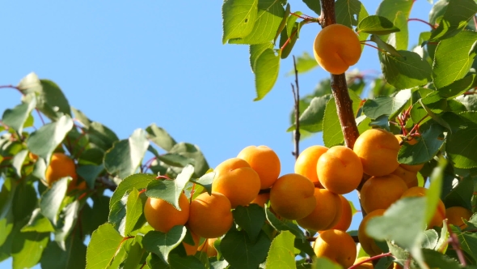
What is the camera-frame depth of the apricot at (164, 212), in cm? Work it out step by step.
Edge pixels: (143, 211), (189, 211)
Physical size parallel to the image plane ≈ 3.9 cm
Size in the image = 189 - 143 = 46 px
Focal length ≈ 1850 px
Distance = focal length * physical size / size in the image = 1850 * 3.9 / 46 = 156.8 cm
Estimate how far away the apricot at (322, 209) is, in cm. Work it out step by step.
Edge pixels: (326, 189), (304, 228)
Physical size parallel to the image plane ≈ 4.0 cm
Size in the image = sqrt((326 - 304)^2 + (228 - 189)^2) = 45 px
Distance = focal length * physical size / size in the image = 1850 * 4.0 / 45 = 164.4 cm
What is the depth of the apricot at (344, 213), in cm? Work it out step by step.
Edge pixels: (343, 196), (335, 229)
Physical size parallel to the image plane ≈ 3.1 cm
Size in the image = sqrt((343 - 335)^2 + (229 - 196)^2) = 34 px
Distance = focal length * physical size / size in the image = 1850 * 3.1 / 34 = 168.7 cm
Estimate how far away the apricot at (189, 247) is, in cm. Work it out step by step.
Edge pixels: (191, 232), (191, 255)
Physical size parallel to the image plane ≈ 2.0 cm
Size in the image = 255 - 232 = 23 px
Distance = focal length * physical size / size in the image = 1850 * 2.0 / 23 = 160.9 cm
